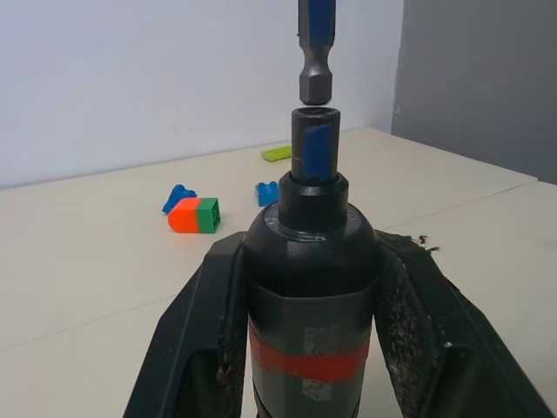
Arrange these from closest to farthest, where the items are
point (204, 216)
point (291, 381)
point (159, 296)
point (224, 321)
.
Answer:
point (224, 321) < point (291, 381) < point (159, 296) < point (204, 216)

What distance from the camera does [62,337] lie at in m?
0.250

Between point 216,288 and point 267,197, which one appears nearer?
point 216,288

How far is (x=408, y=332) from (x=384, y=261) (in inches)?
0.69

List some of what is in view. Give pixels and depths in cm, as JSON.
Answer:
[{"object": "screwdriver", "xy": [311, 260], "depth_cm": 7.3}, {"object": "orange-and-green brick", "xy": [192, 215], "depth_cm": 36.9}]

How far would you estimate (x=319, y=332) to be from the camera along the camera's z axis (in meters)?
0.077

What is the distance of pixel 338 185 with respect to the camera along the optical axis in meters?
0.076

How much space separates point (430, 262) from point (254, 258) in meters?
0.038

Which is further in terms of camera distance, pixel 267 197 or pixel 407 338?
pixel 267 197

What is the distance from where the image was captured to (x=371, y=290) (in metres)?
0.079

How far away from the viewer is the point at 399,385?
0.071m

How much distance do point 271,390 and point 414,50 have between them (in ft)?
2.558

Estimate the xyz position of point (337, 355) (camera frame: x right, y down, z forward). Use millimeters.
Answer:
(14, 34, 81)

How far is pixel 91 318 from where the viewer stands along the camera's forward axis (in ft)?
0.872

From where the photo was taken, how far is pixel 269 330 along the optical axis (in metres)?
0.081

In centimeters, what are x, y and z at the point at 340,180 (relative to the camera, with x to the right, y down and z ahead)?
(1.4, -0.7, 7.8)

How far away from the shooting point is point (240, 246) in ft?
0.271

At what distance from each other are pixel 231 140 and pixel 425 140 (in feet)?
1.364
